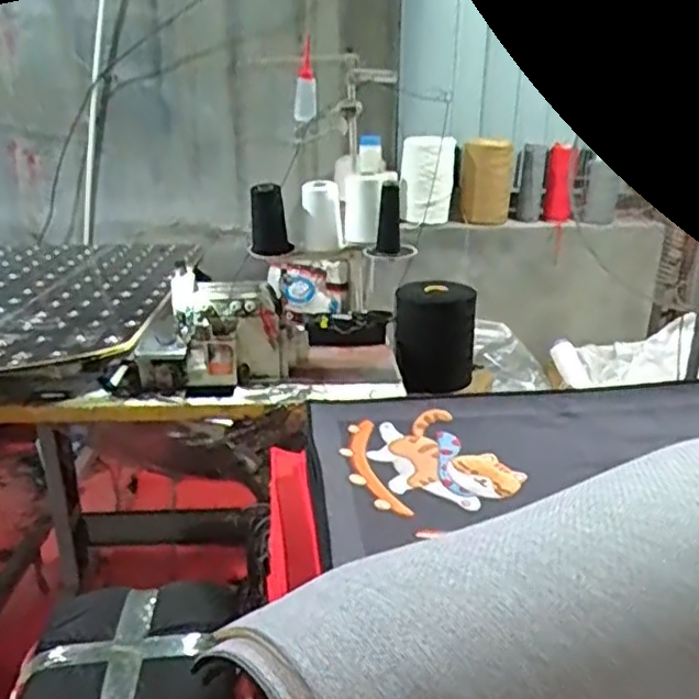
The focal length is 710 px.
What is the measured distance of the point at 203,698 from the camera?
1024 mm

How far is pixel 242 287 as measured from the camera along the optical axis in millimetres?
1595

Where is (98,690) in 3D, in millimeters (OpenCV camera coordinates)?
(-377, 512, 1067)

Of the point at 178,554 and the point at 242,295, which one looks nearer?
the point at 242,295

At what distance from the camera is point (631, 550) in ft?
2.070

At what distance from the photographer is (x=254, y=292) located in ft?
5.278

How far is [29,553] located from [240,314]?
913 mm

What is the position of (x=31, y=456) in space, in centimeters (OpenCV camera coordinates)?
(-119.1, 40.1, 266.2)

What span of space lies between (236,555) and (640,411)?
1.320 meters

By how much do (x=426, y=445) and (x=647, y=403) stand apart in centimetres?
41.7

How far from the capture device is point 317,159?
9.248ft

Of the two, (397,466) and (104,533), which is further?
(104,533)

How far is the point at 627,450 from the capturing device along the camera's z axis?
1160mm

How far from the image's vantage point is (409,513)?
1.005m

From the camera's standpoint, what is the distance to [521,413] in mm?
1260

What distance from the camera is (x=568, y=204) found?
2.591 meters

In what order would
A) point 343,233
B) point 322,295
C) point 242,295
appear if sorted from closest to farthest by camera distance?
point 242,295
point 343,233
point 322,295

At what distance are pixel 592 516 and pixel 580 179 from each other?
6.980 feet

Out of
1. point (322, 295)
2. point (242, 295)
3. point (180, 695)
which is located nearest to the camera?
point (180, 695)

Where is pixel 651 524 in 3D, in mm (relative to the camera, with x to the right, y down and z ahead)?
(282, 164, 665)

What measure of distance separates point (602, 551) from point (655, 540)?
1.92 inches

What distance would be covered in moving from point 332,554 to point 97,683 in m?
0.498

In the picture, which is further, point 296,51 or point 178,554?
point 296,51
